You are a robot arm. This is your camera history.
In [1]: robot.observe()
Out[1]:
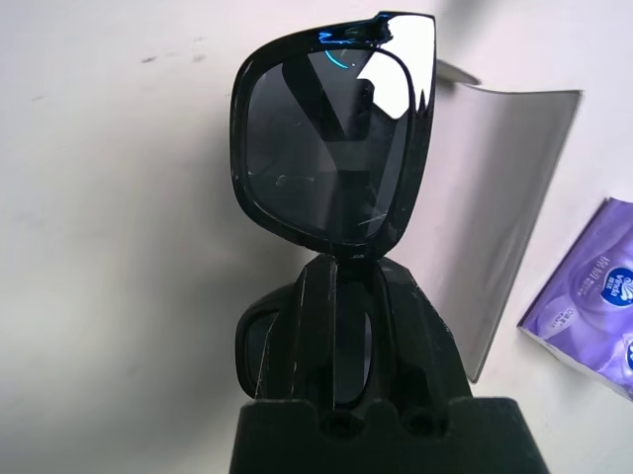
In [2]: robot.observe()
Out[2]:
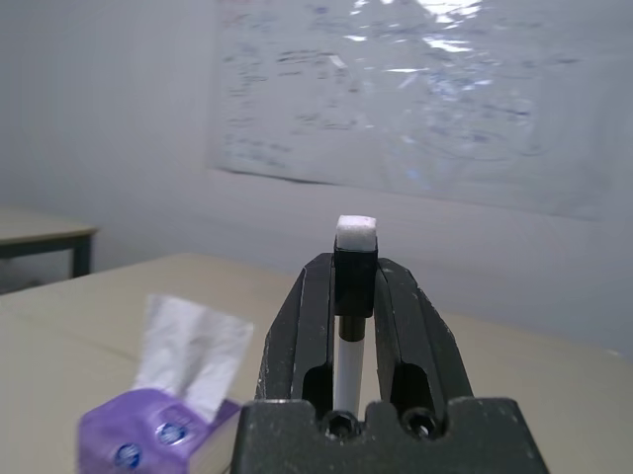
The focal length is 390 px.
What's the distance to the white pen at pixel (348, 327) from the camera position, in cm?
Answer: About 12.6 cm.
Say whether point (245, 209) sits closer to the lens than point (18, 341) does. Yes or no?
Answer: No.
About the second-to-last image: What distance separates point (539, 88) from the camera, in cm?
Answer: About 22.8 cm.
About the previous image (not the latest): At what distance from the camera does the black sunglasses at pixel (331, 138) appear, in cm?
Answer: About 10.5 cm.
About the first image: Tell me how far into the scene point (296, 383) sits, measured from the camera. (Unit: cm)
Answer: About 7.6 cm.
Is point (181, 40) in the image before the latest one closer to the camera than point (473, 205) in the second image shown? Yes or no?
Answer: Yes.
